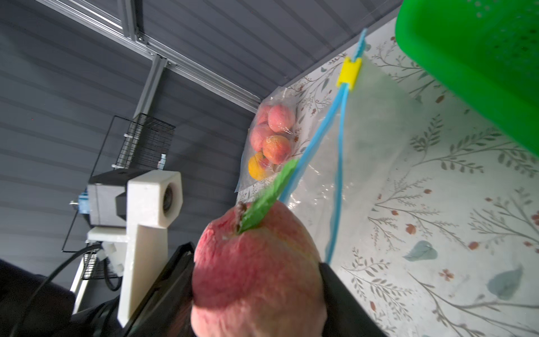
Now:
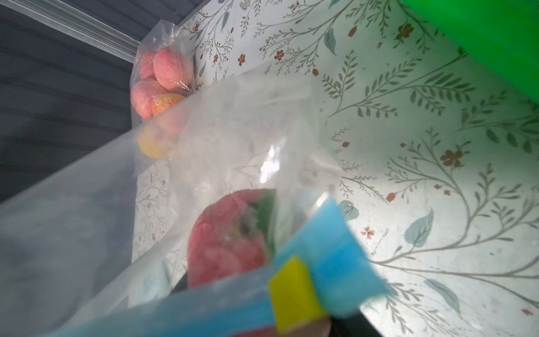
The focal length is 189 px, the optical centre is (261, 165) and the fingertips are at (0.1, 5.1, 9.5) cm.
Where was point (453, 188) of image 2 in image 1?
out of view
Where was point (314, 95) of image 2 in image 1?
[399, 147]
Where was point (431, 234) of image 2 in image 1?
[520, 290]
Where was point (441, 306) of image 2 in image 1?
out of view
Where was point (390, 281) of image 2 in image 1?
[470, 328]
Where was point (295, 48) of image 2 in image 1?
[384, 108]
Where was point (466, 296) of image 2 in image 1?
out of view
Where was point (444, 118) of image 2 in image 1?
[536, 180]
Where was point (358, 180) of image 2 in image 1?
[438, 225]
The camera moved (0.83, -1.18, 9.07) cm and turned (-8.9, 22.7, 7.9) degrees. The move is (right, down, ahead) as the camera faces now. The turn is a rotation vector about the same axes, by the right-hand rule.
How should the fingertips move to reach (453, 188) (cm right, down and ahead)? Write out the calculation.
In image 1: out of view, so can't triangulate
Estimated depth ~ 14.6 cm
Right of the camera ~ 14.9 cm
Down from the camera ~ 1.6 cm
Offset = (right, down, depth) - fingertips = (14.9, 1.6, 14.6) - (0.1, 5.1, 9.5) = (14.8, -3.5, 5.1) cm
If I closed now, would that point be between the fingertips? no
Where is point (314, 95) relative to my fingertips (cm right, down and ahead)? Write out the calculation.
In image 1: (399, 147)
Lens distortion: small, but non-square pixels can throw off triangulation
Estimated depth ~ 22.2 cm
Right of the camera ~ 6.3 cm
Down from the camera ~ -7.6 cm
Offset = (right, down, depth) - fingertips = (6.3, -7.6, 22.2) - (0.1, 5.1, 9.5) = (6.2, -12.7, 12.7) cm
If I closed now, would that point be between the fingertips? no
